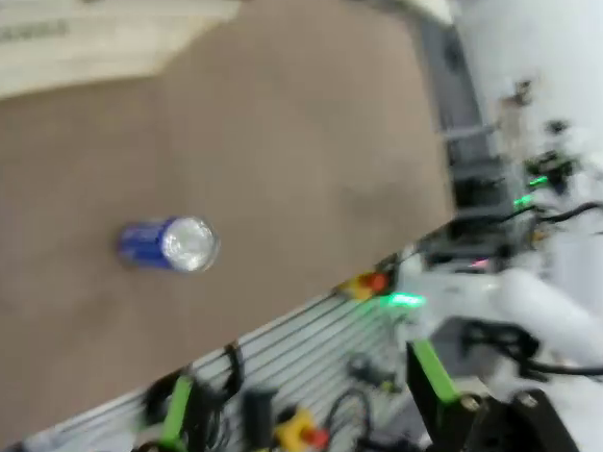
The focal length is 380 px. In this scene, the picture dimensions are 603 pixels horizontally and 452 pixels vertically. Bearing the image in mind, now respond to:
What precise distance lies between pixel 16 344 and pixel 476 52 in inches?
179.14

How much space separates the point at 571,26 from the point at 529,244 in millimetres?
2565

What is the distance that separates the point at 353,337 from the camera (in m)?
0.860

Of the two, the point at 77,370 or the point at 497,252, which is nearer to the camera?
the point at 77,370

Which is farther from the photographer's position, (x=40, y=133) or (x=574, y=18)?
(x=574, y=18)

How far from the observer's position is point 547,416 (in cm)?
7.8

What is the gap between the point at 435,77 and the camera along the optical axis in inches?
121.43

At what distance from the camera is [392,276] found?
3.080ft

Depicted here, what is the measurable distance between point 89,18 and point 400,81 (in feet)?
2.634

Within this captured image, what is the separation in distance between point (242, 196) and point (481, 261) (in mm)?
2371

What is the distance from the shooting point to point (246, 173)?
52.7 cm

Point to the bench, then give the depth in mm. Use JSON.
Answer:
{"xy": [299, 139], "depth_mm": 611}

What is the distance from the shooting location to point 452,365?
294.0 centimetres

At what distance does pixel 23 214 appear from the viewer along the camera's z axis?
0.313 m

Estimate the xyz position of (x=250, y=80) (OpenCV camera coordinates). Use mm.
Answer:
(-77, -224, 548)

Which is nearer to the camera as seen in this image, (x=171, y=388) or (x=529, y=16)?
(x=171, y=388)

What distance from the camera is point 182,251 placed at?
306 mm

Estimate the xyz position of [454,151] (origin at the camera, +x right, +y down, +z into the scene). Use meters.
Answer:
(1.320, -0.647, 3.038)
